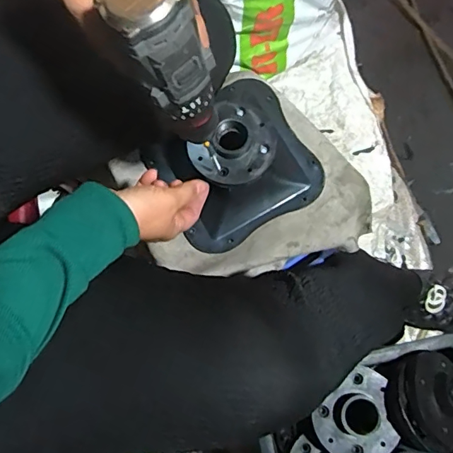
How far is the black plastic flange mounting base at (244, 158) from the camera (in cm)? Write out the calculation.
Endpoints: (184, 236), (318, 159)
True span ≈ 17.5 cm
Span in the image = √((318 - 184)² + (236 - 159)²) = 155 px
Focal length ≈ 470 px
Depth = focal length · true span / span in the image = 470 · 17.5 / 155 = 53.1 cm
